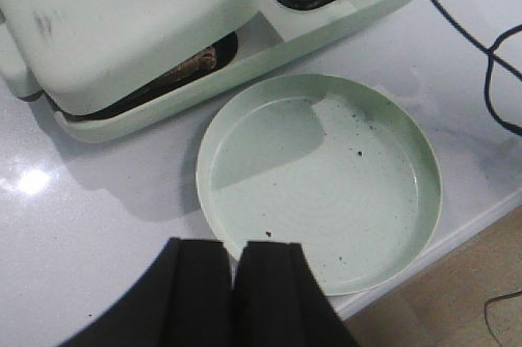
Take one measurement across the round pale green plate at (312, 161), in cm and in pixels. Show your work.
Real size ≈ 18.4 cm
Opposite edges: (205, 135), (435, 224)
Size in pixels = √((435 - 205)² + (224 - 135)²) = 247 px
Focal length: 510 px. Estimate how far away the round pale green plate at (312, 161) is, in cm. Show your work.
Depth = focal length · real size / size in pixels = 510 · 18.4 / 247 = 38.0 cm
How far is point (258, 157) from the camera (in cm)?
40.5
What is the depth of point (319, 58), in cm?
45.6
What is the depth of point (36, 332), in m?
0.34
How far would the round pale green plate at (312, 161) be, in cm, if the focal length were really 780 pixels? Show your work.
Depth = focal length · real size / size in pixels = 780 · 18.4 / 247 = 58.1 cm
